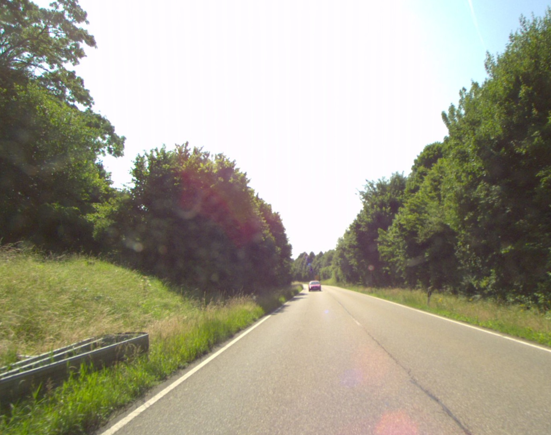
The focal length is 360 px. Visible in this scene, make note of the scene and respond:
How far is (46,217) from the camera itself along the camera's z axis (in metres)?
25.4

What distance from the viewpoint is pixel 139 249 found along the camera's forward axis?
20936mm

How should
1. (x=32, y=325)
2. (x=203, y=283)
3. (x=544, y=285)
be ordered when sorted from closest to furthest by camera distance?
(x=32, y=325)
(x=544, y=285)
(x=203, y=283)

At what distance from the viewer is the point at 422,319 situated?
12.4 metres

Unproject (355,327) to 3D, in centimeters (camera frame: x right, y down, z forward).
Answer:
(265, 362, 1139)

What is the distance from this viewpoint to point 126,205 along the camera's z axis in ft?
80.8

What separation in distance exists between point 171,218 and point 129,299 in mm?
11556

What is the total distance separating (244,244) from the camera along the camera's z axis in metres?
28.6

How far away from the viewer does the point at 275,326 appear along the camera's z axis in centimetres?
1262

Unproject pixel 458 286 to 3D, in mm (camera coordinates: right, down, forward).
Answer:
(9596, 3549, 17674)

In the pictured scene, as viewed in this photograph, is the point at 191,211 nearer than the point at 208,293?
No

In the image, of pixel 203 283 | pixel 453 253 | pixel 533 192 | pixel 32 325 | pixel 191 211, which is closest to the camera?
pixel 32 325

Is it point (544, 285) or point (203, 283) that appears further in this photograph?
point (203, 283)

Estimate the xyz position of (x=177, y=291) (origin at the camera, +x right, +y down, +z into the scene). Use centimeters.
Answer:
(-480, 373, 1826)

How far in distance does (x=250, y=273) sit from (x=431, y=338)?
76.9 ft

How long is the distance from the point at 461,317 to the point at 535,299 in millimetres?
2426

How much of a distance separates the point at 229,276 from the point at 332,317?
1009 cm

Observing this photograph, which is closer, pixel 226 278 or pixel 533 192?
pixel 533 192

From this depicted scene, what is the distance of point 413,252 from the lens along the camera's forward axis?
78.1 feet

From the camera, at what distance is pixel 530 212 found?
11.4 m

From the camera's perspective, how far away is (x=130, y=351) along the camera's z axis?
596 centimetres

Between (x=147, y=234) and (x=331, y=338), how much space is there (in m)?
15.2

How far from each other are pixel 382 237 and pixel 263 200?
13.4 m
